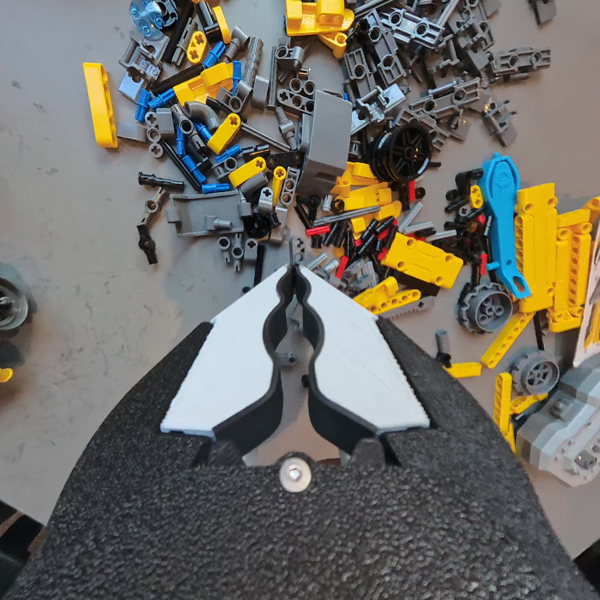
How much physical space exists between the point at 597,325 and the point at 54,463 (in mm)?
426

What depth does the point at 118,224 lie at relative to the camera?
166mm

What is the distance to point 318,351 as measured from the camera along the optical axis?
8.6 centimetres

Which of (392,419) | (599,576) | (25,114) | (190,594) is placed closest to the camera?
(190,594)

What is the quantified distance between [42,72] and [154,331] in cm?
15.1

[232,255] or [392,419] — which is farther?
[232,255]

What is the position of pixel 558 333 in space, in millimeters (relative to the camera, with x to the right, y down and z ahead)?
(216, 28, 236)

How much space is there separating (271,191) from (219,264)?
0.057 m

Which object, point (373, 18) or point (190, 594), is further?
point (373, 18)

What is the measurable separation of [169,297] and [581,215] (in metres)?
0.281

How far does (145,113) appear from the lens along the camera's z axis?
0.501 feet

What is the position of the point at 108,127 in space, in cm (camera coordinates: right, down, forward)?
(-10.2, -9.2, 14.7)

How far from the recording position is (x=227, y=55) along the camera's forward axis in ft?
0.494

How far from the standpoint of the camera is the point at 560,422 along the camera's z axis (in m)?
0.227

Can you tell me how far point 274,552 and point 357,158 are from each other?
7.50 inches

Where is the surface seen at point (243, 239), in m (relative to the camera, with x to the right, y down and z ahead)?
(-0.036, -0.039, 0.177)

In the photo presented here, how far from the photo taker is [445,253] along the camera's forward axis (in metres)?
0.195

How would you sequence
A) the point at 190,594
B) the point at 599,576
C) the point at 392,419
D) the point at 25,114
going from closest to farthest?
1. the point at 190,594
2. the point at 392,419
3. the point at 25,114
4. the point at 599,576

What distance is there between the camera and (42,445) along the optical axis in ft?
0.619

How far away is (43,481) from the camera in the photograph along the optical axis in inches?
7.64

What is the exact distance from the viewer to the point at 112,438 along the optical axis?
61 millimetres

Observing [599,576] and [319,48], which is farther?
[599,576]

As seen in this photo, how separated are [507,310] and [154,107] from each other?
10.50 inches
